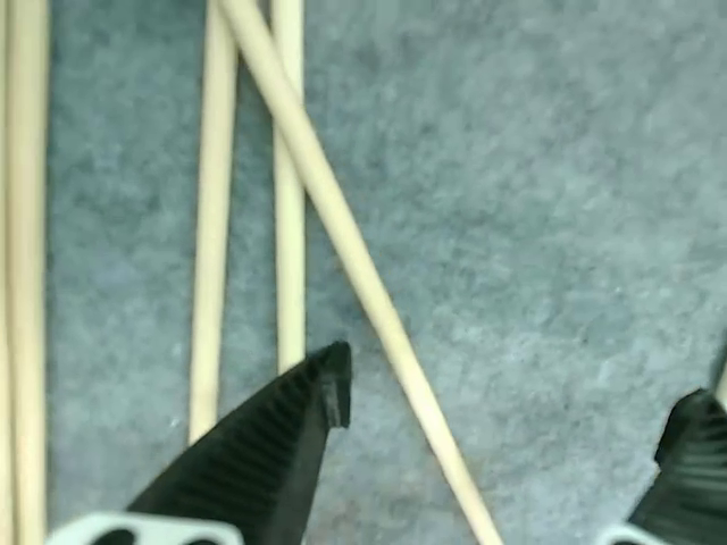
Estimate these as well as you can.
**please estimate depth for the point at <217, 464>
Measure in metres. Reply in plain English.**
The depth of the point at <217, 464> is 0.090 metres.

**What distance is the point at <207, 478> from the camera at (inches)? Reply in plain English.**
Along the camera's viewing axis, the point at <207, 478> is 3.4 inches out.

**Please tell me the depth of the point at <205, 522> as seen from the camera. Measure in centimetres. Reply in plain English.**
Measured from the camera, the point at <205, 522> is 8.0 centimetres away.

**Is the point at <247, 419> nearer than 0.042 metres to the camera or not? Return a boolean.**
False

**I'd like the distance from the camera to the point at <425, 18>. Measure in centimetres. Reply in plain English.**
The distance from the camera to the point at <425, 18> is 11.3 centimetres.

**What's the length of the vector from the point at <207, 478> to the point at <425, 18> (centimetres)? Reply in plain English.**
From the point at <207, 478> to the point at <425, 18> it is 10.2 centimetres.

